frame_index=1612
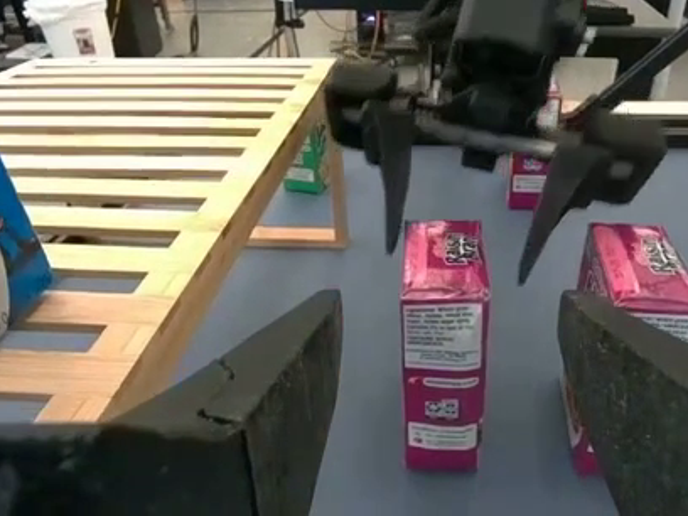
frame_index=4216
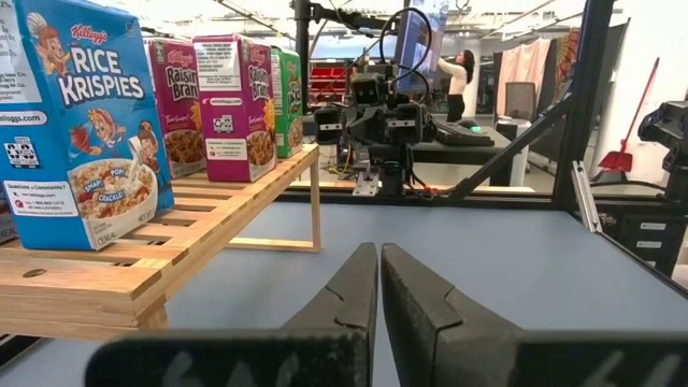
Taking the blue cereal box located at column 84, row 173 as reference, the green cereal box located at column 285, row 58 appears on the right side in the photo.
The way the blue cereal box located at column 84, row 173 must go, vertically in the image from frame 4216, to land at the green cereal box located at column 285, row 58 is up.
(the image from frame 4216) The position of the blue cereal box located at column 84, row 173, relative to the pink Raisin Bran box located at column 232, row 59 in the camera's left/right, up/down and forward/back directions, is 4 centimetres to the left, 10 centimetres down and 11 centimetres back.
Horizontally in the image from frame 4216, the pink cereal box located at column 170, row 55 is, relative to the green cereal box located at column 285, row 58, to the left.
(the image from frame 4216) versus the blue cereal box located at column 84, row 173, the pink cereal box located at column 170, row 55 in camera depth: farther
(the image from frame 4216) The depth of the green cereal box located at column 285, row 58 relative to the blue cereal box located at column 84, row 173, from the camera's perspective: farther.
